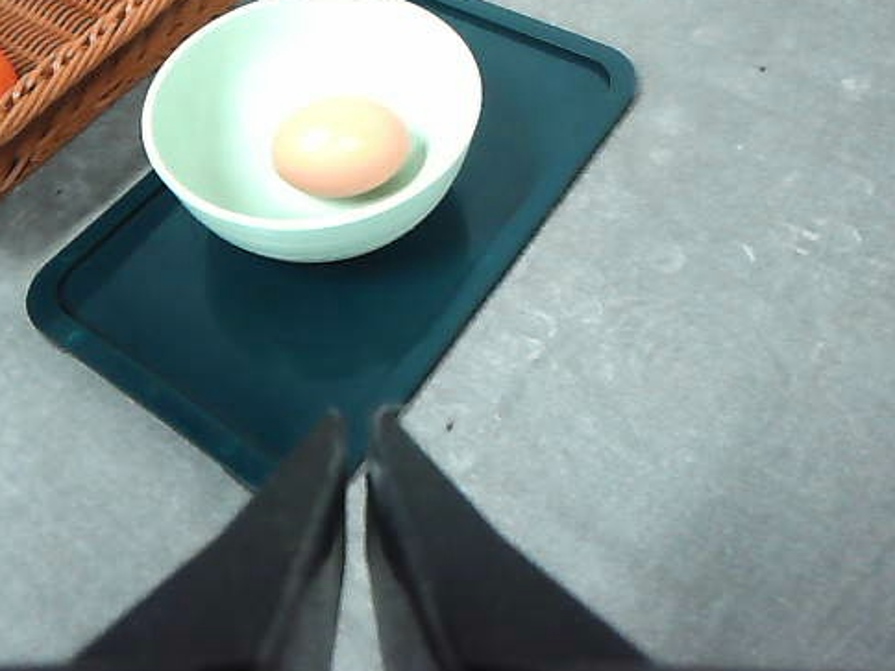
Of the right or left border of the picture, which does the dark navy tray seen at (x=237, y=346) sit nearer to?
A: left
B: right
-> A
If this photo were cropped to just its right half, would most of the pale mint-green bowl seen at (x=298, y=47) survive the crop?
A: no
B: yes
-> A
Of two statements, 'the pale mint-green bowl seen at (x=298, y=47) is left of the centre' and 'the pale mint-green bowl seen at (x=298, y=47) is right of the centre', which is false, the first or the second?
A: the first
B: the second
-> B
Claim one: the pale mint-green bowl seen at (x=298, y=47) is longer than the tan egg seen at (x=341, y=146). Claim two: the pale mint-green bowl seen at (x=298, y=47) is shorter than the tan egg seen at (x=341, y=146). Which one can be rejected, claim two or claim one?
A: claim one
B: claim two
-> B
